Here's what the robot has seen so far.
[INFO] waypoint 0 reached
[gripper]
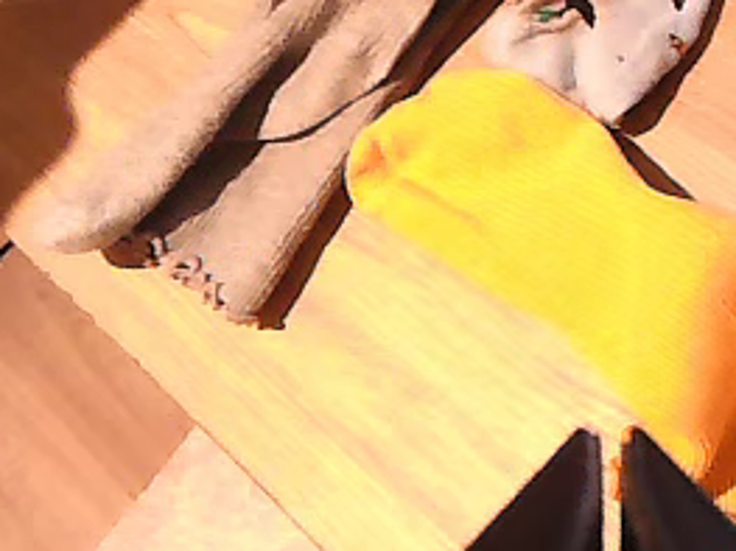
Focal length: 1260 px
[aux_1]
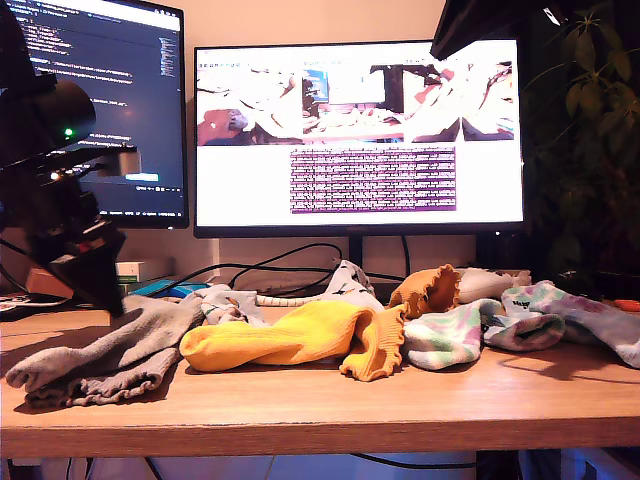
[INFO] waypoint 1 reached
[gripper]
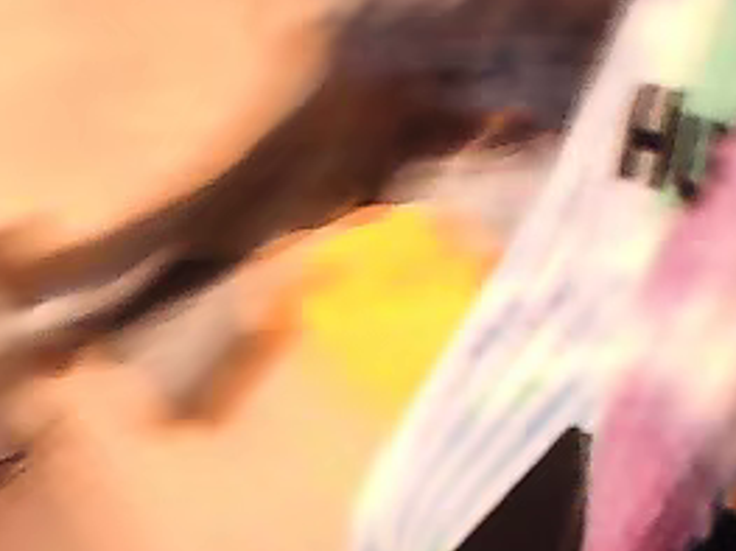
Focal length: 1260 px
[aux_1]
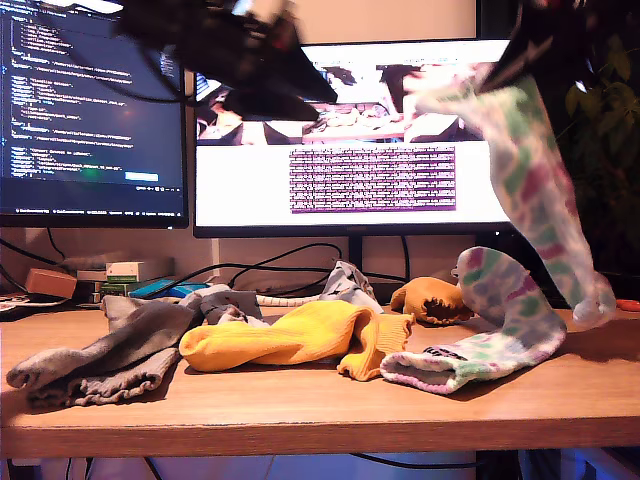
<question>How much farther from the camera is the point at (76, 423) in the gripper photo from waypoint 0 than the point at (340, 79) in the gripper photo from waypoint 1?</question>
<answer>93.6 cm</answer>
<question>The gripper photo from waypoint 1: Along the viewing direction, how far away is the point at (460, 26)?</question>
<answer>46.2 cm</answer>
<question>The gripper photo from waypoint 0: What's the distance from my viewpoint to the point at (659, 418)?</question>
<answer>33.2 cm</answer>
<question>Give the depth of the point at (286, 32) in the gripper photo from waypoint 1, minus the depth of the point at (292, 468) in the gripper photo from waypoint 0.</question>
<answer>12.7 cm</answer>
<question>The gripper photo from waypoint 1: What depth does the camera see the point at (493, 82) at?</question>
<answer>43.2 cm</answer>
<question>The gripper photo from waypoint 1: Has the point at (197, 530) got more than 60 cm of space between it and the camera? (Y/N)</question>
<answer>N</answer>
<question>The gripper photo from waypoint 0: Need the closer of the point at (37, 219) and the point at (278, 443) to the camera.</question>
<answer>The point at (278, 443)</answer>
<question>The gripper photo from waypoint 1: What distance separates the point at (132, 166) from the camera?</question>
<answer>56.0 cm</answer>
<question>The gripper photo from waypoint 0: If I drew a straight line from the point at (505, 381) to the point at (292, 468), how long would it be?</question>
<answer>7.6 cm</answer>
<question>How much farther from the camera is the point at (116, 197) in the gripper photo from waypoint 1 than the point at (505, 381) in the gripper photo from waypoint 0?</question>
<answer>15.6 cm</answer>
